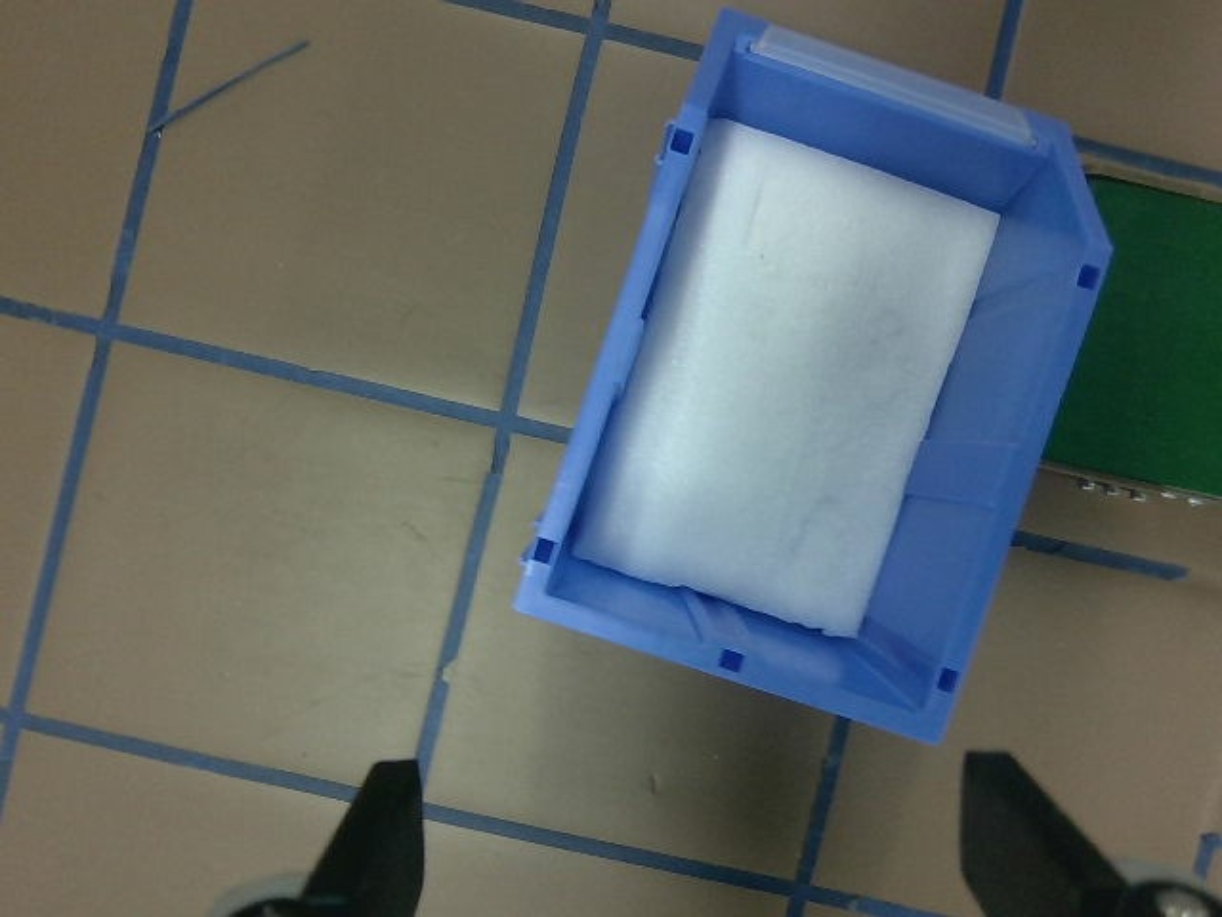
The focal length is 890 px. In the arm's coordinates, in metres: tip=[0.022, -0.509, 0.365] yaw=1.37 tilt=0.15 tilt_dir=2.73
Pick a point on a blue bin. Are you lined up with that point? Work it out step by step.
Blue bin: at (982, 151)
Going straight down, the gripper lands at: (629, 594)
Error right in the image: about 0.192 m
Error up in the image: about 0.228 m
Image right, in the arm's axes = (cos(yaw), sin(yaw)) = (cos(1.37), sin(1.37)) = (0.199, 0.980)
Image up, in the arm's axes = (-sin(yaw), cos(yaw)) = (-0.980, 0.199)
Move = error right * image right + error up * image up = 0.192 * (0.199, 0.980) + 0.228 * (-0.980, 0.199) = (-0.185, 0.234) m
New position = tip + move = (0.022, -0.509) + (-0.185, 0.234) = (-0.163, -0.275) m
Length of the move = sqrt((-0.185)^2 + 0.234^2) = 0.298 m
Lined up (within 0.02 m)? 0.298 >= 0.02, so no
